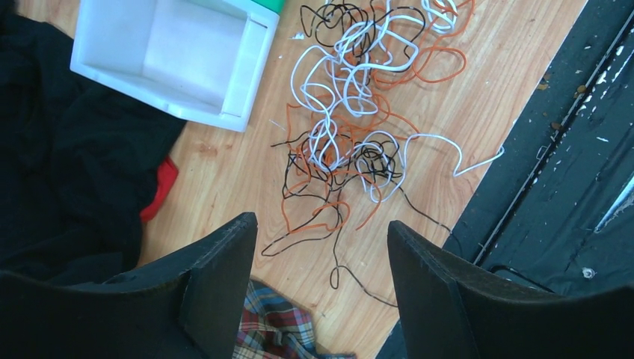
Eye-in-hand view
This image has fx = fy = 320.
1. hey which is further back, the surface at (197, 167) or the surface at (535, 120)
the surface at (197, 167)
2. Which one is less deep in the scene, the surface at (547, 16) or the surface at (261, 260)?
the surface at (547, 16)
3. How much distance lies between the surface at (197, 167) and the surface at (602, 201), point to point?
413 millimetres
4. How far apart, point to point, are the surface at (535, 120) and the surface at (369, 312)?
255 millimetres
